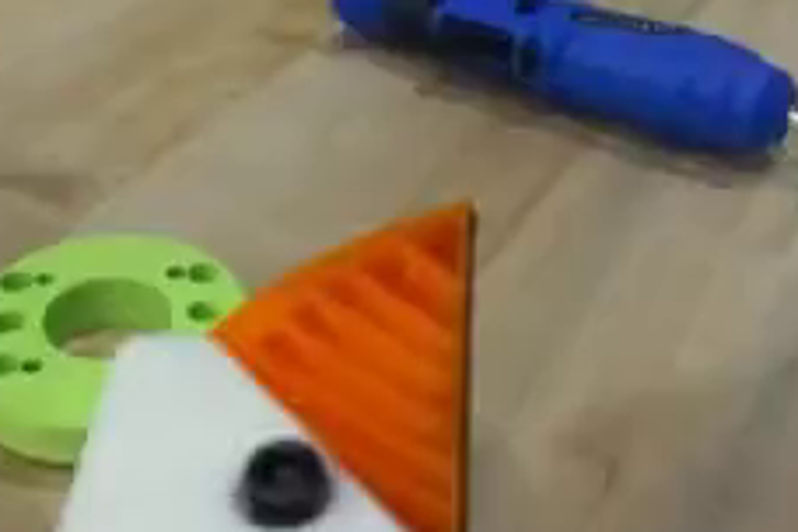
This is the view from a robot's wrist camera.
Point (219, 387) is 20.0 cm above the table.
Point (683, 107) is 2.7 cm above the table.
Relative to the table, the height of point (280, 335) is 19.9 cm.
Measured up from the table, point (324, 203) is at 0.0 cm.
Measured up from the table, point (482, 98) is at 0.0 cm.
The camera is 28.2 cm above the table.
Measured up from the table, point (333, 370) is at 20.0 cm.
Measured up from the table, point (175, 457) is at 20.0 cm.
